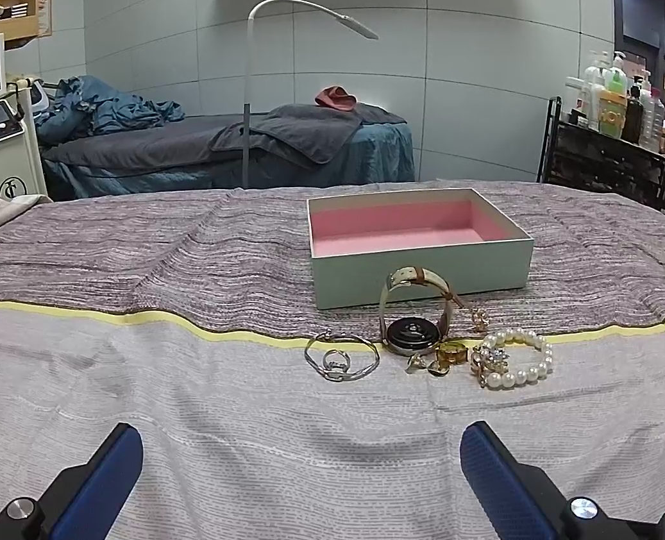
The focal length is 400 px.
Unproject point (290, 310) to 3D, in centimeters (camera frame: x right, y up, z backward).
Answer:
(-3.5, -3.4, -32.9)

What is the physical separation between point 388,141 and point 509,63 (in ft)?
2.137

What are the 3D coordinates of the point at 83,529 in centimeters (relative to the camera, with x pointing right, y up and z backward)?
(-5.3, -5.5, -5.8)

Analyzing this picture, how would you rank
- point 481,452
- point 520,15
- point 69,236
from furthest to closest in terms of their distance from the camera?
point 520,15 > point 69,236 > point 481,452

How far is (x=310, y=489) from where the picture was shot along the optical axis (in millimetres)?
171

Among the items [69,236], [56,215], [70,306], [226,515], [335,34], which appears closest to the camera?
[226,515]

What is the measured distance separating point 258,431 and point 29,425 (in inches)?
6.15

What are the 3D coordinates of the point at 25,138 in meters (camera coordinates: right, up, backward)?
(-1.117, 0.534, -1.080)

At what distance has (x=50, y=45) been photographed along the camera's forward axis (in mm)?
1875

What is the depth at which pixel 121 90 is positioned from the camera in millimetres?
2129

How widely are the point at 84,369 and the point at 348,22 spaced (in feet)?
3.975

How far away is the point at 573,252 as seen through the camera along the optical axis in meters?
0.398

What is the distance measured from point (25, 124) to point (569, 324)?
1.657 m

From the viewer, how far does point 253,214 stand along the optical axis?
516mm

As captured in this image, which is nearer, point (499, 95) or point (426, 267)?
point (426, 267)

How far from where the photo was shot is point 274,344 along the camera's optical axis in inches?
11.28

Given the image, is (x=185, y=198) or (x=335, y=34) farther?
(x=335, y=34)

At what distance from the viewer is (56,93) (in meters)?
1.550

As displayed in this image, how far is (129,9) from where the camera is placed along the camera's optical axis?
184.5 centimetres

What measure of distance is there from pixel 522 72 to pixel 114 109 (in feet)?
5.879

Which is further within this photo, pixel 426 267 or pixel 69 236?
pixel 69 236

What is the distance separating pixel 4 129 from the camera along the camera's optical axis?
0.980 meters

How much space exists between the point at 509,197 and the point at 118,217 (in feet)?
1.942
